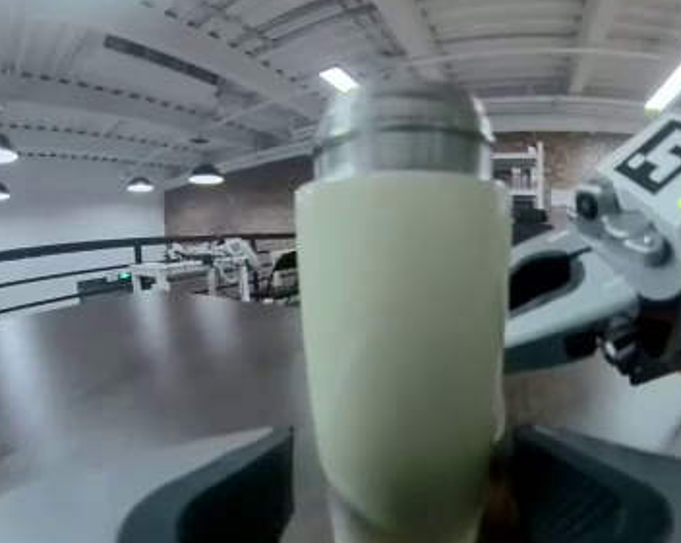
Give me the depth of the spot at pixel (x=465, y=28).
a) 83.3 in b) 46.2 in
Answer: a) 83.3 in
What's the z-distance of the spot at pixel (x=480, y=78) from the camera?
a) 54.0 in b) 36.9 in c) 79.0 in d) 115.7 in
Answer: d) 115.7 in
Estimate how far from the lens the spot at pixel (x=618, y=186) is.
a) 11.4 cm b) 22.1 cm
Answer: a) 11.4 cm
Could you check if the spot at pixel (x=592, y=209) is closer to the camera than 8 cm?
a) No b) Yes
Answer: a) No
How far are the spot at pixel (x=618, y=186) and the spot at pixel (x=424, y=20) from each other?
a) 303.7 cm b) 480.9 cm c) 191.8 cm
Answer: a) 303.7 cm
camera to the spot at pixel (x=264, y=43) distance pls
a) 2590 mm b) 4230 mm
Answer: a) 2590 mm
